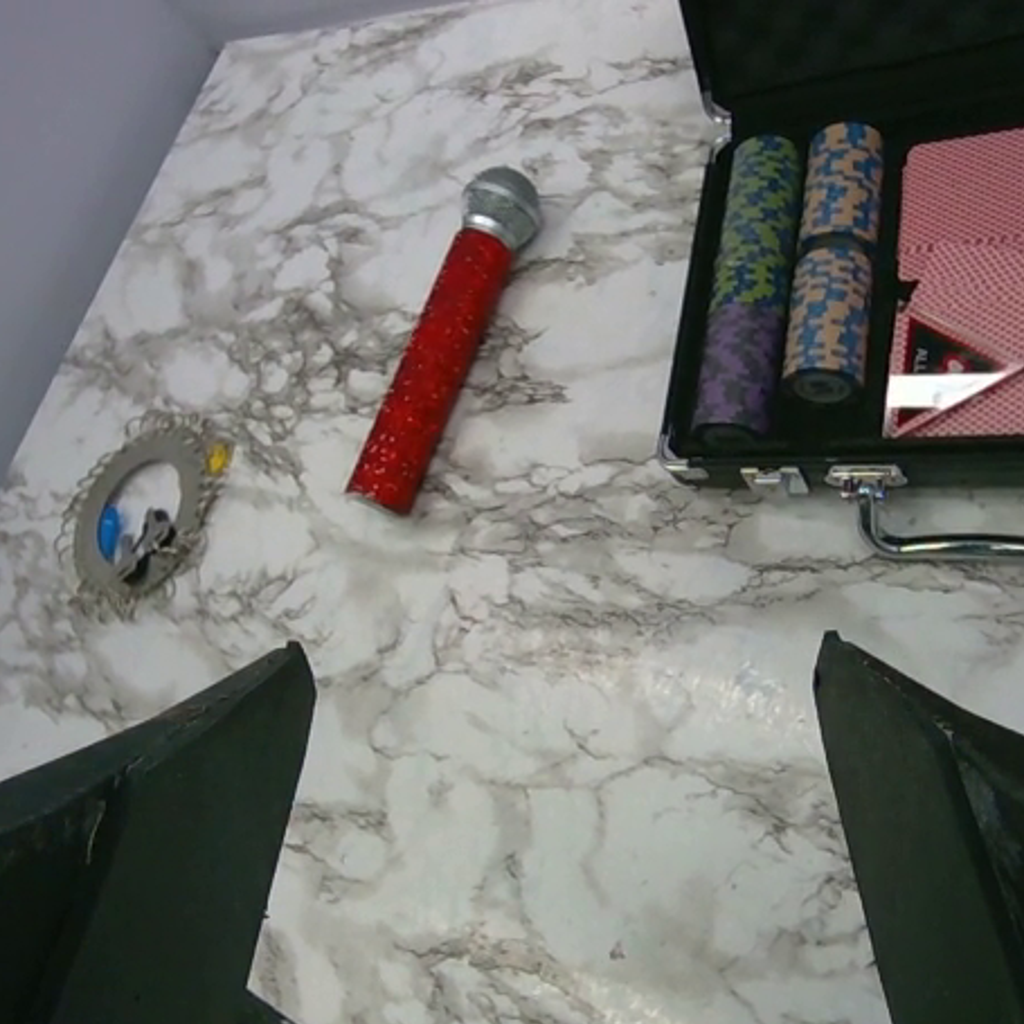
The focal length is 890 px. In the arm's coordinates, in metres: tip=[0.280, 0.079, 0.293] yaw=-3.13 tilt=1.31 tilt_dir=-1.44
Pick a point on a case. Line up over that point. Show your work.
Case: pixel (923, 68)
Going straight down, the gripper lands at: (857, 822)
Error right in the picture ≈ 0.089 m
Error up in the picture ≈ 0.361 m
Picture right, in the arm's axes = (cos(yaw), sin(yaw)) = (cos(-3.13), sin(-3.13)) = (-1.000, -0.012)
Picture up, in the arm's axes = (-sin(yaw), cos(yaw)) = (0.012, -1.000)
Move = error right × picture right + error up × picture up = 0.089 × (-1.000, -0.012) + 0.361 × (0.012, -1.000) = (-0.085, -0.362) m
Target = tip + move = (0.280, 0.079) + (-0.085, -0.362) = (0.195, -0.283) m
Distance to move = √((-0.085)² + (-0.362)²) = 0.372 m
Lined up before moving (within 0.02 m)? 0.372 ≥ 0.02, so no
